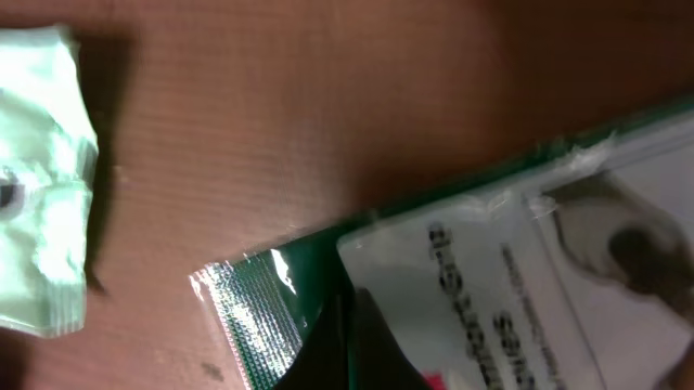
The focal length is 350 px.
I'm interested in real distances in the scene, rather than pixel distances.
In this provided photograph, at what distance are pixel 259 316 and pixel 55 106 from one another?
0.260 feet

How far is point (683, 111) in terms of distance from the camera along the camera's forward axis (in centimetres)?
8.5

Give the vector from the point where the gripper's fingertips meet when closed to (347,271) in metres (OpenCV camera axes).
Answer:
(0.001, -0.013, 0.003)

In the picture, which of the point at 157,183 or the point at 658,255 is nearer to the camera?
the point at 658,255

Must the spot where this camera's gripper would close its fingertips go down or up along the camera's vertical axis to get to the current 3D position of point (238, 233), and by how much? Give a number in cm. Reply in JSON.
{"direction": "up", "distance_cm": 2.3}

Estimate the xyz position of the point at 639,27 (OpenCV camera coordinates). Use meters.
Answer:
(0.072, -0.041, 0.085)

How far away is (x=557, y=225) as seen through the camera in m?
0.09

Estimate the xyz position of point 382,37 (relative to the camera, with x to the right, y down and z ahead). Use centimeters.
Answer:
(1.0, -4.2, 9.5)

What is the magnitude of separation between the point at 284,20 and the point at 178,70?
35 mm

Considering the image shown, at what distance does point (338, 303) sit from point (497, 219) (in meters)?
0.05

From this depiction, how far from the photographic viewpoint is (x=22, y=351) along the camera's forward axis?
119 millimetres

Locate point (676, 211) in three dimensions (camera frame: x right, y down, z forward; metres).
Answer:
(0.082, 0.005, 0.086)

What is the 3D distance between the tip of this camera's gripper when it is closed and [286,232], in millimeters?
30

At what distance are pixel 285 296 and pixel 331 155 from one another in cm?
4.3

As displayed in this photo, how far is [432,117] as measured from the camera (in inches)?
3.70

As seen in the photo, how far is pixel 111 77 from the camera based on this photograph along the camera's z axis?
10.7 centimetres

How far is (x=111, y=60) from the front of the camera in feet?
0.35

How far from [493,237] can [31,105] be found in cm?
12.5

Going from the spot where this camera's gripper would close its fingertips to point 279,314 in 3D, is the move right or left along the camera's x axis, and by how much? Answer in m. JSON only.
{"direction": "left", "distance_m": 0.019}

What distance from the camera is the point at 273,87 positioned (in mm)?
100

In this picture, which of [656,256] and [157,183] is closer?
[656,256]

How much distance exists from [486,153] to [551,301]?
42 mm

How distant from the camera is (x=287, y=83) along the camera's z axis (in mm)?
99

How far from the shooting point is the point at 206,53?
0.335ft
